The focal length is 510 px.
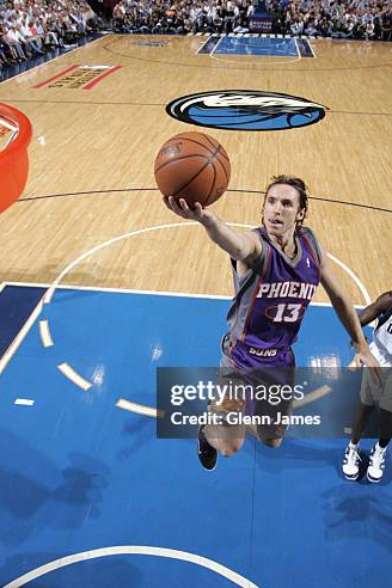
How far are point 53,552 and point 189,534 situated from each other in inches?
31.2

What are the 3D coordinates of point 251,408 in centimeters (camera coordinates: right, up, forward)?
(32, -66, 299)

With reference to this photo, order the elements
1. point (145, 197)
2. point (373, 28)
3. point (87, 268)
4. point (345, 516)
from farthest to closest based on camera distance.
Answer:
point (373, 28)
point (145, 197)
point (87, 268)
point (345, 516)

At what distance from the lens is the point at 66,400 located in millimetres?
4062

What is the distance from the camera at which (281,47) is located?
63.7 feet

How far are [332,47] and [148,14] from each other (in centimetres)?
881

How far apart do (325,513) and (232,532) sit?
1.99ft

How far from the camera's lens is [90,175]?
8279 millimetres

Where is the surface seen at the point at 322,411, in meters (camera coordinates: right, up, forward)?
(0.99, -0.92, 4.01)

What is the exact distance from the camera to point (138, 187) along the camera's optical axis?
783 cm

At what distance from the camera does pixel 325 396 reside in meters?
4.14

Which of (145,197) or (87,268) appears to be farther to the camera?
(145,197)

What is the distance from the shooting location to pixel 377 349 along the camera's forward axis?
3.25 m

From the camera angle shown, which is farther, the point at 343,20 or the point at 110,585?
the point at 343,20

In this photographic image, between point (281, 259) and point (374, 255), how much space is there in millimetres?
3833

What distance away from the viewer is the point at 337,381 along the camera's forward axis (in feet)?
14.0

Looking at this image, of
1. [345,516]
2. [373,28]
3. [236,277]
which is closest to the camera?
[236,277]

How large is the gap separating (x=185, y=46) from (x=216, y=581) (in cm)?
1993

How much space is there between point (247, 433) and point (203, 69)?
13.8 m

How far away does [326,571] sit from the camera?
2921 millimetres

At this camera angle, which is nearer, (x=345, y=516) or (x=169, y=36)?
(x=345, y=516)

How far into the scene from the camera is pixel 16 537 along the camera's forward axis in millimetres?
3120

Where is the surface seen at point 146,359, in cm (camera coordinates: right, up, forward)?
(-43, -56, 447)
